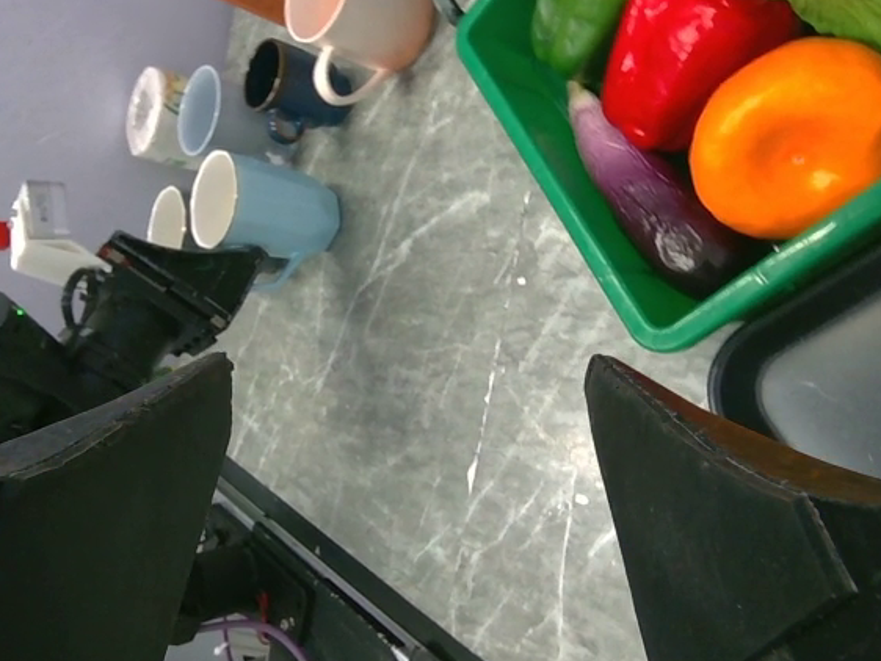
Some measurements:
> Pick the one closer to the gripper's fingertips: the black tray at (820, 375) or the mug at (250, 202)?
The black tray
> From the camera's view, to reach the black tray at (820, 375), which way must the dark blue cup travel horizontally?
Right
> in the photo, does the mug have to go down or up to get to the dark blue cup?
Up
